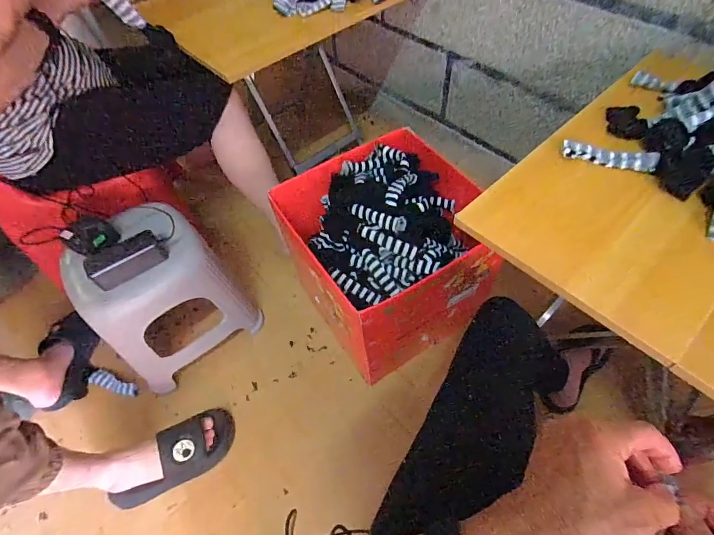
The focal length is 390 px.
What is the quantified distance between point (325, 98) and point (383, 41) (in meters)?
0.299

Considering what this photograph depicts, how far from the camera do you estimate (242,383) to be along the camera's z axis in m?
0.961

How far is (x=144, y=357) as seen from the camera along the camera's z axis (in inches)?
36.42

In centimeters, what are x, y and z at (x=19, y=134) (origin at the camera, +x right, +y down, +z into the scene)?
(-68.5, -27.0, 81.8)

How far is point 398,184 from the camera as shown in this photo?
78.1cm

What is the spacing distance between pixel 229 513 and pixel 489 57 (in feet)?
4.342

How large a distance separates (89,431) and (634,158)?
1254 millimetres

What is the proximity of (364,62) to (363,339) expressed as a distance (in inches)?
47.17

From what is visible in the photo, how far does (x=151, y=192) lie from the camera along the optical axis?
1.043 meters

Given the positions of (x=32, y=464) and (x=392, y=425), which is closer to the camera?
(x=32, y=464)

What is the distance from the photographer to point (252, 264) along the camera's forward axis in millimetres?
1226

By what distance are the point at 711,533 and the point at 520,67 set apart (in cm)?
111.7

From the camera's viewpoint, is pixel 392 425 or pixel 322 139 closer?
pixel 392 425

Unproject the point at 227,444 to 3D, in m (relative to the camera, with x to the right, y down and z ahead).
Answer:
(-0.288, 0.395, 0.871)

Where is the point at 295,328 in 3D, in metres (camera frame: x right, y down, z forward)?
(-0.164, 0.163, 1.043)

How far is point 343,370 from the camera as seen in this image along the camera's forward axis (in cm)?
94.8

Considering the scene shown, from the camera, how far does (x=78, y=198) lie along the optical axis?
95.2cm

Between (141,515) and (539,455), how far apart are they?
0.892 meters

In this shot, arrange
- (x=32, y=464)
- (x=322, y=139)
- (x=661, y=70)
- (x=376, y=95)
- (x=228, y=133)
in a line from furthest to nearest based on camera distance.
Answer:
(x=376, y=95) > (x=322, y=139) > (x=228, y=133) > (x=661, y=70) > (x=32, y=464)

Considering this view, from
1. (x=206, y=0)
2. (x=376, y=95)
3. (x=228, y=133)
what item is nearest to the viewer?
(x=228, y=133)

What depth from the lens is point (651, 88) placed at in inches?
27.89

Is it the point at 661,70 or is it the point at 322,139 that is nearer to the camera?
the point at 661,70

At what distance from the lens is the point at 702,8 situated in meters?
0.733
